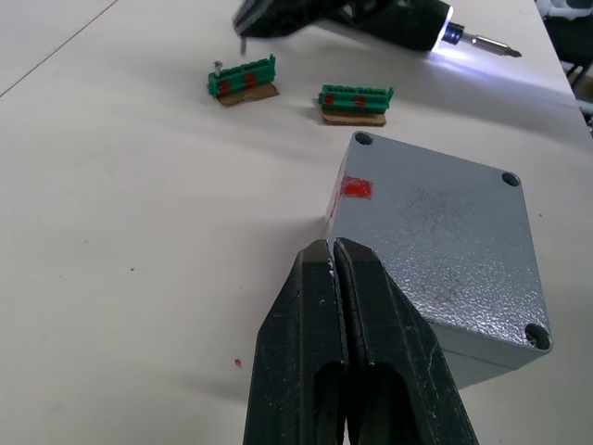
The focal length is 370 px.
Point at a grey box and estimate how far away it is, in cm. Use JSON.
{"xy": [443, 220], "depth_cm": 12.7}
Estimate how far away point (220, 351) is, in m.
0.135
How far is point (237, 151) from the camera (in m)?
0.203
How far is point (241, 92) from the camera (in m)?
0.227
